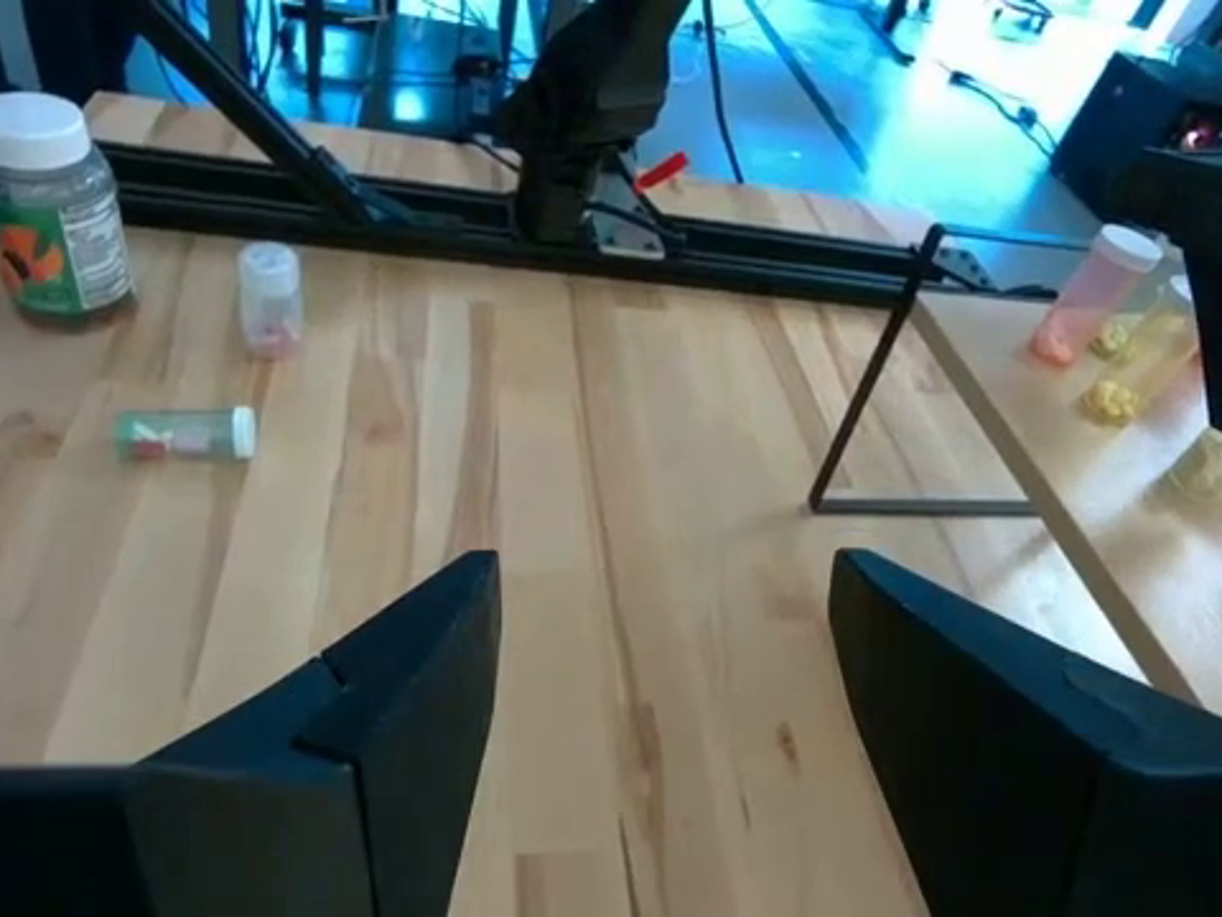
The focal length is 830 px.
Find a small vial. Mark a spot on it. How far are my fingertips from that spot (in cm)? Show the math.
Where the fingertips would meet: pixel (688, 589), depth ≈ 10.9 cm
Small vial: pixel (159, 434), depth ≈ 41.3 cm
Ahead = object depth - fingertip depth = 41.3 - 10.9 = 30.4 cm
Right of the fingertips ≈ -23.6 cm
Down from the fingertips ≈ -2.6 cm
Distance = sqrt(ahead^2 + right^2 + down^2) = sqrt(30.4^2 + (-23.6)^2 + (-2.6)^2) = 38.6 cm
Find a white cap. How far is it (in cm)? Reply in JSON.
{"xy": [29, 126], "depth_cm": 39.9}
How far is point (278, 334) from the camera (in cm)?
47.7
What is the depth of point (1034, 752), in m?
0.066
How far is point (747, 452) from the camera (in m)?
0.515
